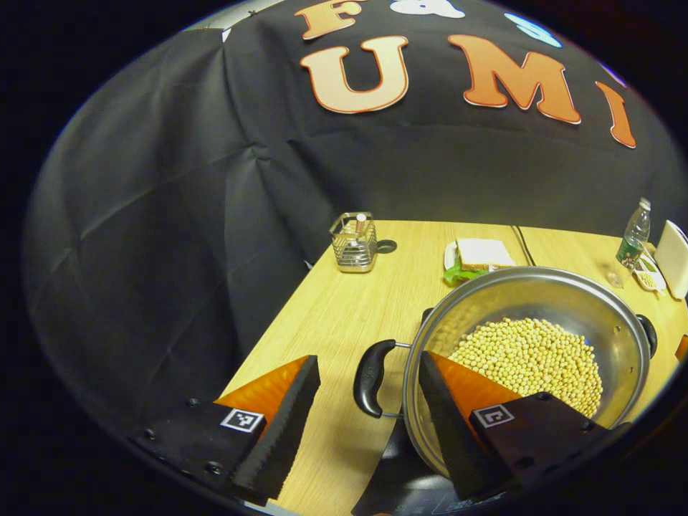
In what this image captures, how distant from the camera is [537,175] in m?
0.36

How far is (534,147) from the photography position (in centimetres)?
32.1

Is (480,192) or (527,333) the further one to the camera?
(480,192)

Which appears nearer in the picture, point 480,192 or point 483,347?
point 483,347

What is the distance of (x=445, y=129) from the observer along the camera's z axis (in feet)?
1.30

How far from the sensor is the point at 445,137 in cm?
41.0

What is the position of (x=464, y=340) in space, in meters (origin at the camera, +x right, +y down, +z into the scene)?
(0.140, 0.110, 0.227)

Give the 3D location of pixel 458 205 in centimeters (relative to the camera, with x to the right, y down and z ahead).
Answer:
(28.0, -15.0, 50.3)

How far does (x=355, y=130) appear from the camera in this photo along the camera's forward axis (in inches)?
18.92

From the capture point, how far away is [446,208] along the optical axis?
522 mm

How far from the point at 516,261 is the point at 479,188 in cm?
21.5

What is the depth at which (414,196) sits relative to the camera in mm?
538

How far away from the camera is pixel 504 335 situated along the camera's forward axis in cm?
21.3

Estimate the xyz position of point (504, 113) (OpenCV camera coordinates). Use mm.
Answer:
(342, -366, 310)

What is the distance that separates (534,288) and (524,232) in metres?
0.35

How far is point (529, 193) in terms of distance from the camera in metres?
0.40

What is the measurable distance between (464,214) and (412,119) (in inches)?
11.63

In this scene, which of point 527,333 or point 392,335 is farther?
point 392,335

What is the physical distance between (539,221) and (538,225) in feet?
0.05

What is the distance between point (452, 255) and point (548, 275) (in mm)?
236

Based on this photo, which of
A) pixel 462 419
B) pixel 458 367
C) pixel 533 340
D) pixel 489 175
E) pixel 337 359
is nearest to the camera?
pixel 462 419

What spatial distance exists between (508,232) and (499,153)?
0.724 feet

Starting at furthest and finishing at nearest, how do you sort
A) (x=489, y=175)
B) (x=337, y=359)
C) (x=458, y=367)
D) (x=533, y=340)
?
(x=489, y=175)
(x=337, y=359)
(x=533, y=340)
(x=458, y=367)
